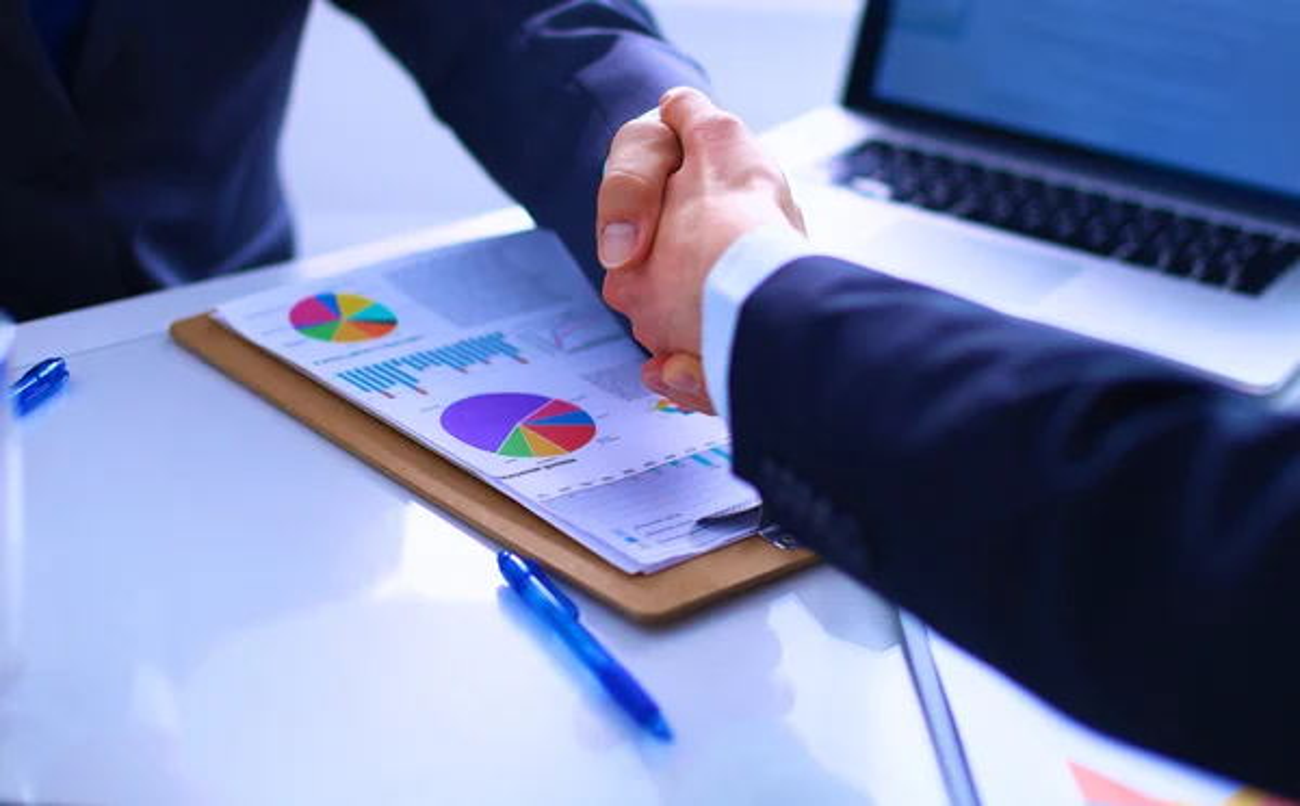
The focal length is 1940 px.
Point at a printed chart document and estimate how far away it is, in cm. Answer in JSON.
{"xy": [516, 391], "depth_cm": 99.4}
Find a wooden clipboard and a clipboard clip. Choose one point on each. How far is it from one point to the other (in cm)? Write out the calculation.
Wooden clipboard: at (479, 497), depth ≈ 91.6 cm
Clipboard clip: at (759, 527), depth ≈ 90.9 cm
Gap across the image ≈ 13.2 cm
Depth gap = 91.6 − 90.9 = 0.7 cm
Total distance = √(gap across the image² + depth gap²) = √(13.2² + 0.7²) = 13.2 cm
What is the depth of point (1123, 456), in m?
0.71
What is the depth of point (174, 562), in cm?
87.1
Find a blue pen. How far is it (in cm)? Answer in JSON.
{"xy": [581, 640], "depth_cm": 83.0}
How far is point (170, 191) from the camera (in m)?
1.27
